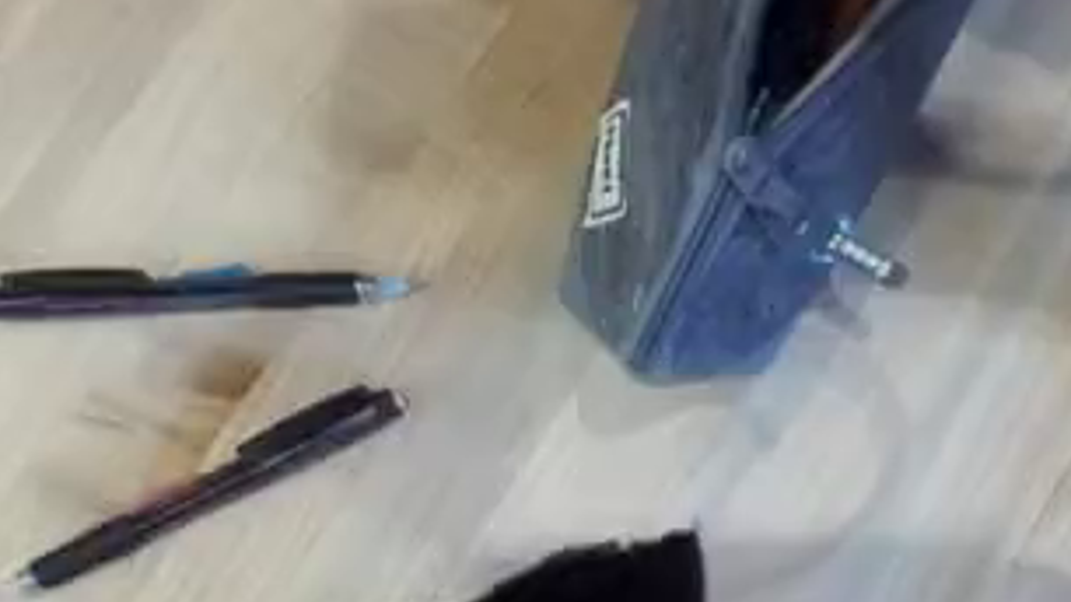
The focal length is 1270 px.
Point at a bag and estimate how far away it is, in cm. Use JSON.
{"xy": [754, 131], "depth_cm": 36.0}
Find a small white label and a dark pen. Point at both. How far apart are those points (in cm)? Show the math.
Small white label: pixel (603, 201), depth ~ 39.3 cm
Dark pen: pixel (348, 418), depth ~ 41.9 cm
Gap across the image ~ 10.8 cm
Depth gap = 41.9 - 39.3 = 2.6 cm
Distance = sqrt(gap across the image**2 + depth gap**2) = sqrt(10.8**2 + 2.6**2) = 11.1 cm
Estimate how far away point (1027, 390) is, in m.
0.44
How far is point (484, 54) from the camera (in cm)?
44.5
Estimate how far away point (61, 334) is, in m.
0.43
